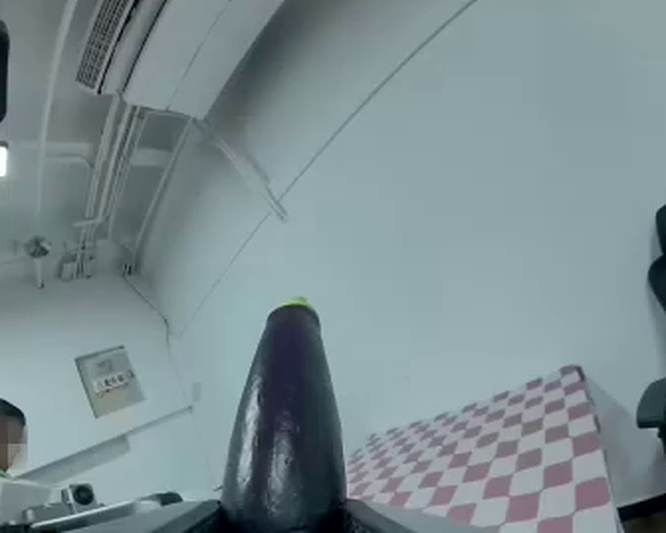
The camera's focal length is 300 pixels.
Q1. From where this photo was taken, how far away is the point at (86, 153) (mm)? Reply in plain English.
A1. The point at (86, 153) has a depth from the camera of 1714 millimeters.

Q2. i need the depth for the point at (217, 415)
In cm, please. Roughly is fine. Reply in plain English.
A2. The camera is separated from the point at (217, 415) by 222 centimeters.

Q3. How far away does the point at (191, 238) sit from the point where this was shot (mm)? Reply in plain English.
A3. The point at (191, 238) lies at roughly 2226 millimeters from the camera.

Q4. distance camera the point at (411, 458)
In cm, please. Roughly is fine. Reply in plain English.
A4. In this image, the depth of the point at (411, 458) is roughly 90 centimeters.

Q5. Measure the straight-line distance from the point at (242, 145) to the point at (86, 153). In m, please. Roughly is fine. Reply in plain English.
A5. distance from the point at (242, 145) to the point at (86, 153) is roughly 1.11 meters

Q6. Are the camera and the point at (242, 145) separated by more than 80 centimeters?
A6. yes

